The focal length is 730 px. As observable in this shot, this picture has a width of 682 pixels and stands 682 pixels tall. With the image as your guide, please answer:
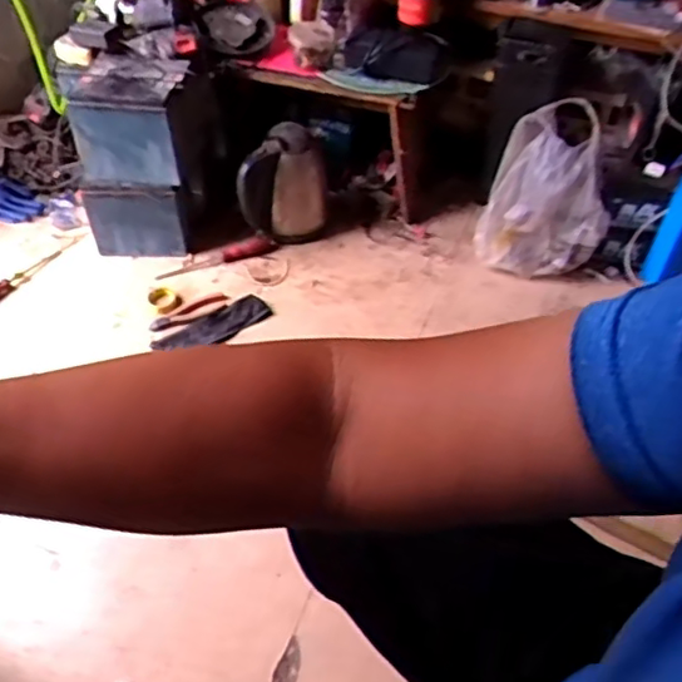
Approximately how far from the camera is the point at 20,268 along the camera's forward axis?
1447mm

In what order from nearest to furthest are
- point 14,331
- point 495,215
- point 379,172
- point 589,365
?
1. point 589,365
2. point 14,331
3. point 495,215
4. point 379,172

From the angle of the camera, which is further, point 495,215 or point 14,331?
point 495,215

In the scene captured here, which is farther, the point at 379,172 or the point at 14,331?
the point at 379,172

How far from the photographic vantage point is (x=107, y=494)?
33.1 cm

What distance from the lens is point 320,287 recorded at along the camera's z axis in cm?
147.1

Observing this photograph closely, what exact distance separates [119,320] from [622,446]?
119.7 centimetres

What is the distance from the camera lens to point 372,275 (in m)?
1.519

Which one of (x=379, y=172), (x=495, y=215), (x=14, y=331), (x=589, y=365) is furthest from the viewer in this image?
(x=379, y=172)

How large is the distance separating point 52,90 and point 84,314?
0.461 meters

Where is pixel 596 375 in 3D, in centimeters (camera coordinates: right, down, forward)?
(10.0, 1.3, 28.5)

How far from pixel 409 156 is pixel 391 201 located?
132 mm

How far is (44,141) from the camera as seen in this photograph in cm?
164.2

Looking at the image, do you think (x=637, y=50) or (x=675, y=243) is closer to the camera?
(x=675, y=243)

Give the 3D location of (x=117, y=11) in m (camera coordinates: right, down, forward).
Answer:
(-0.453, -0.667, 1.477)

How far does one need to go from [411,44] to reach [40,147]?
2.806 feet

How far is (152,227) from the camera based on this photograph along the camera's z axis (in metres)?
1.468

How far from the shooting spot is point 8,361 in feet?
4.262

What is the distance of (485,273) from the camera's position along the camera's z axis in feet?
4.923

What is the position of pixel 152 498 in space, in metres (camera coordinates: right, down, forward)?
(-0.087, 0.072, 0.335)

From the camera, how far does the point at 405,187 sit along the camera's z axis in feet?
5.195

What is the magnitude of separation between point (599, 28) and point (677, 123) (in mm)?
329

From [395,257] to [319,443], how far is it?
4.115ft
